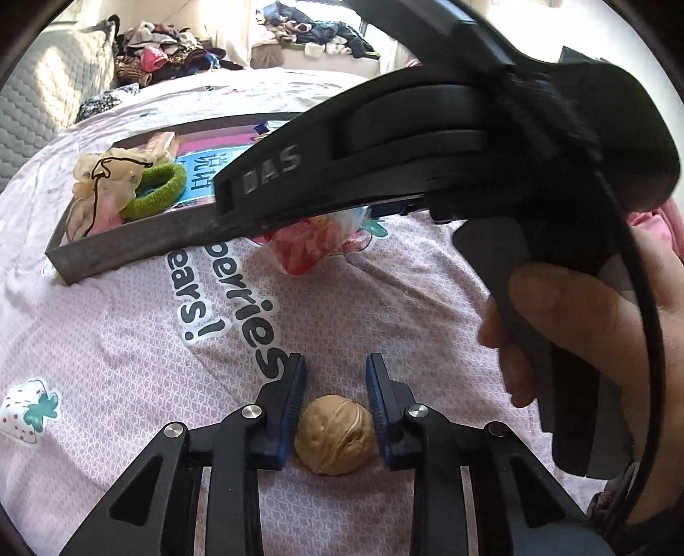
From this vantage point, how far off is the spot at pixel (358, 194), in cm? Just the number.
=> 5.9
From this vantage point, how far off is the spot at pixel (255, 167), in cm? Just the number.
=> 6.2
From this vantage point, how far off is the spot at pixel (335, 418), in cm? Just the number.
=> 9.1
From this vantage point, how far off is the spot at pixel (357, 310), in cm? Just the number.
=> 15.2
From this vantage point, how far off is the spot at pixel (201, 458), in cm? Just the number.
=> 6.0
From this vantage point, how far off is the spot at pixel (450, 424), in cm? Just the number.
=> 7.0
